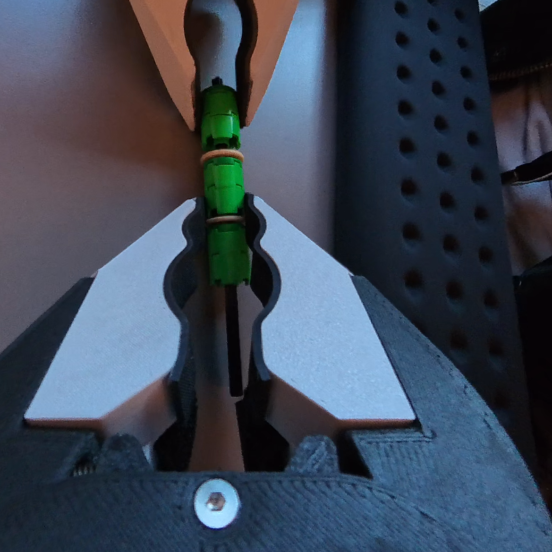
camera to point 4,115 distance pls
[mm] about 119 mm
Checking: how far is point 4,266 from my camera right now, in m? about 0.114 m
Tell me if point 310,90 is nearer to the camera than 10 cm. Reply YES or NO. NO
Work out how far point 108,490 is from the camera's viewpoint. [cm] about 5.2 cm
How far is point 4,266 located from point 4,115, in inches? about 2.2 in
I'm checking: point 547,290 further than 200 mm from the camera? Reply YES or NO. YES
